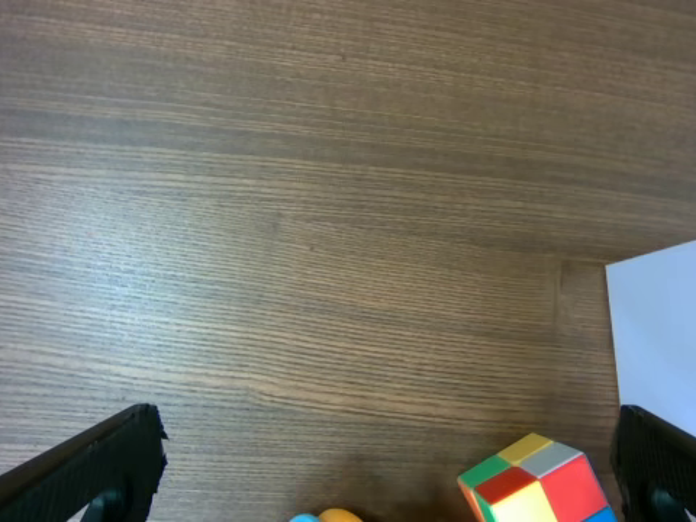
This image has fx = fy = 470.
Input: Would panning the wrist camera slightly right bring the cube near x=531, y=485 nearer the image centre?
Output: Yes
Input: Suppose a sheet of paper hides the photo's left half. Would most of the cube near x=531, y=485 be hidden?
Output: No
